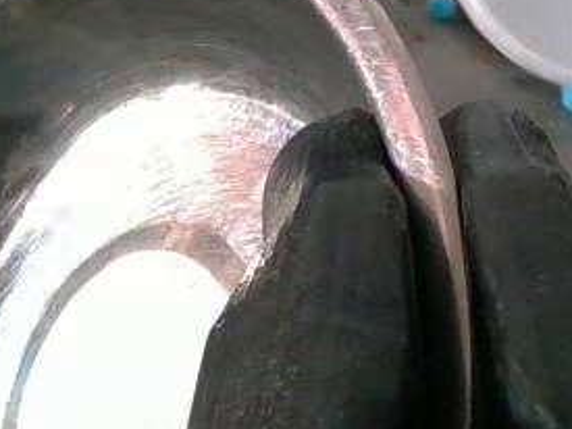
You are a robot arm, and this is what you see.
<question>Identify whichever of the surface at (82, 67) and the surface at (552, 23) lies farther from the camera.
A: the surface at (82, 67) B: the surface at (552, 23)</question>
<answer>B</answer>
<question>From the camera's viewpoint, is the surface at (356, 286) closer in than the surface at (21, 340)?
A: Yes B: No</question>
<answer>A</answer>
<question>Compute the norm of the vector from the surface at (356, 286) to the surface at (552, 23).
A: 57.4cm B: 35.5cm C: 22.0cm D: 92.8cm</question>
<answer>B</answer>
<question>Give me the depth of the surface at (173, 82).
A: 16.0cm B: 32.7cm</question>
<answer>A</answer>
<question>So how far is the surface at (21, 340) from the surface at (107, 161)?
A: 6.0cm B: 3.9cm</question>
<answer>B</answer>
